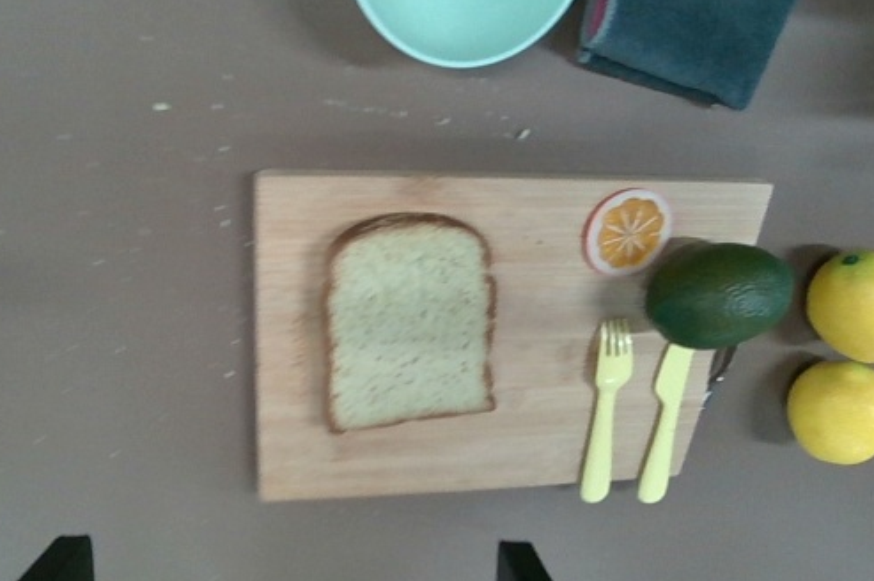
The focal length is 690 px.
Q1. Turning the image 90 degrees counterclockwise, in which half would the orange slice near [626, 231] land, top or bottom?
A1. Top

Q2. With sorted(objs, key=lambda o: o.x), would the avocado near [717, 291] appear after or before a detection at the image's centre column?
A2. After

